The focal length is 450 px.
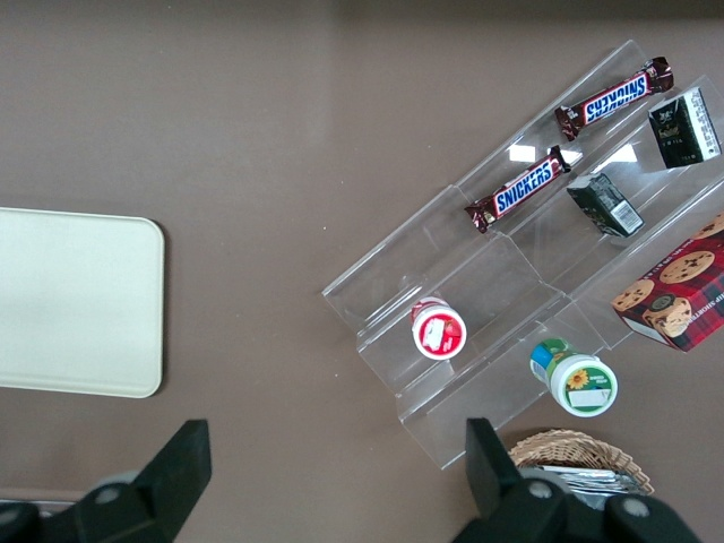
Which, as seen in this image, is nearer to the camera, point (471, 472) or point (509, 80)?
point (471, 472)

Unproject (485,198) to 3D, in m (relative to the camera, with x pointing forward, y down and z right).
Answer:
(0.535, -0.083, 0.139)

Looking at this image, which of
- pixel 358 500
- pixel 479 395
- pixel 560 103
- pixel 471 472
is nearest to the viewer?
pixel 471 472

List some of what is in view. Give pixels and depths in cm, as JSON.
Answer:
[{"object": "cream-beige tray", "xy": [79, 301], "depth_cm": 63.9}]

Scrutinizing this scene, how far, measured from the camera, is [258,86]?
588mm

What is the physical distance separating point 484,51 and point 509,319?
0.347 meters

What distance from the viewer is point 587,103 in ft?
1.703

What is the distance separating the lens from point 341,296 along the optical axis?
2.010ft

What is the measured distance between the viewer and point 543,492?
0.098 m

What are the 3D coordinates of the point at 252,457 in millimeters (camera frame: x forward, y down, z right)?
(656, 276, -169)

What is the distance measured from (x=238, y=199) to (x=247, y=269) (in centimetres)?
9.6

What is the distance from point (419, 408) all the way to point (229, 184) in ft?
1.255

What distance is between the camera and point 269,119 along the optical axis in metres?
0.592

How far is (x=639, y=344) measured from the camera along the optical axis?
1.969ft

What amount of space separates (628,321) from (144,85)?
647 millimetres

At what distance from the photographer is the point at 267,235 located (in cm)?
61.1

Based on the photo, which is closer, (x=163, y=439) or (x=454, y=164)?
(x=454, y=164)

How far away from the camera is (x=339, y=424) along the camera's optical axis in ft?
2.101
